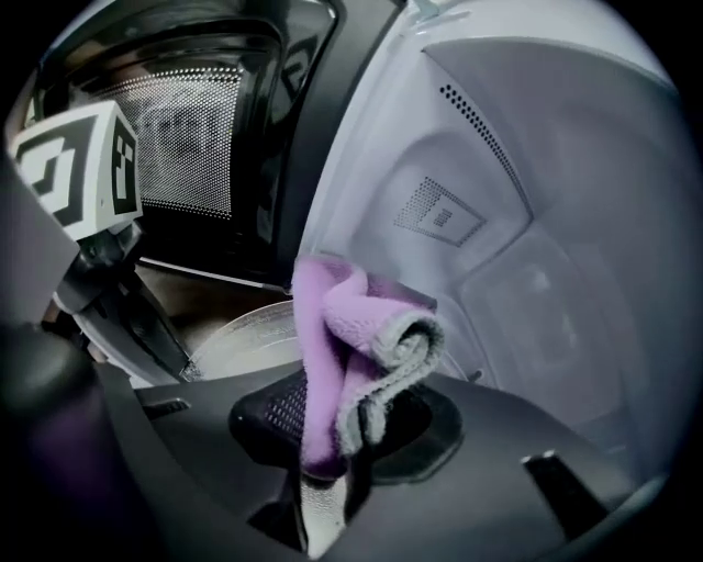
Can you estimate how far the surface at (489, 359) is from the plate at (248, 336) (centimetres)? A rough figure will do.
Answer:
32 centimeters
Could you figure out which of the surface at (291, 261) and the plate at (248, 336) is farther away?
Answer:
the surface at (291, 261)
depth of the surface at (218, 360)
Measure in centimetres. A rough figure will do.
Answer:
10 centimeters
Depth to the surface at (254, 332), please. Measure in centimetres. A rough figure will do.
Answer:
12 centimeters
